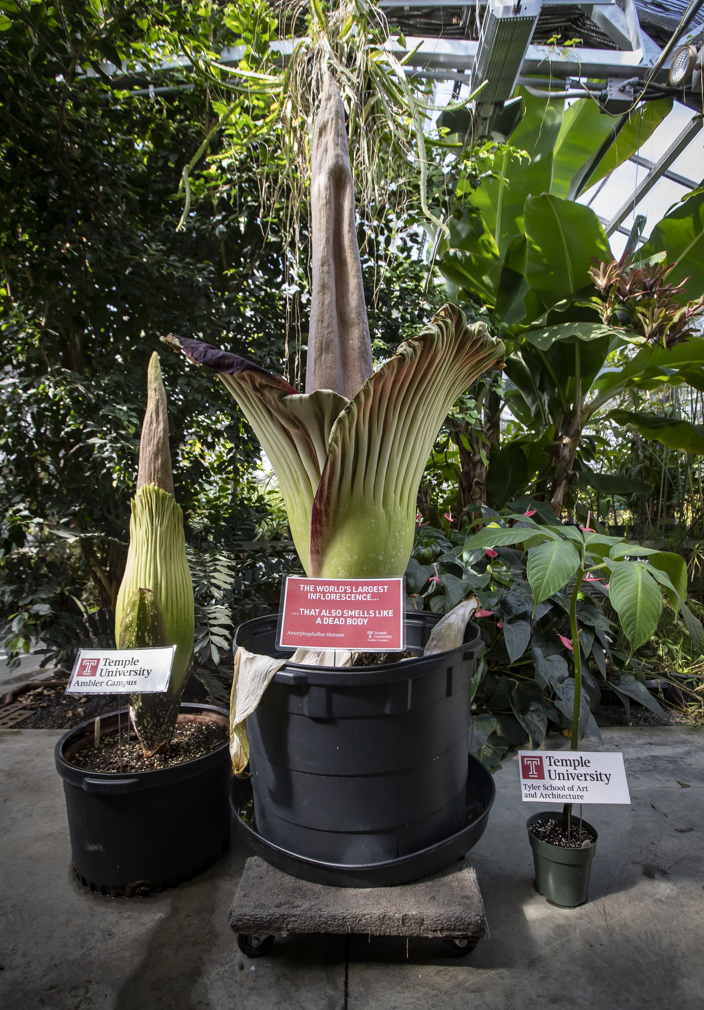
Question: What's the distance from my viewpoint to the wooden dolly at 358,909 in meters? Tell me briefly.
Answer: About 1.37 m.

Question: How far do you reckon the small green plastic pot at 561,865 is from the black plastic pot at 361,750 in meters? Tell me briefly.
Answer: Roughly 0.60 m in a straight line.

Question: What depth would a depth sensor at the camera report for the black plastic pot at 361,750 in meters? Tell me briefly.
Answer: The black plastic pot at 361,750 sits about 1.42 m away.

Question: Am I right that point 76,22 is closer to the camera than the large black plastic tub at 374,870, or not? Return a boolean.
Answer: False

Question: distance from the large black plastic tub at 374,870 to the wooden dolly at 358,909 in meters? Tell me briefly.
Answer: Estimated: 0.08 m.

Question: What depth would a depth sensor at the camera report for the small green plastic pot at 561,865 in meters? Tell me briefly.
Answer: I'd estimate 1.62 m.

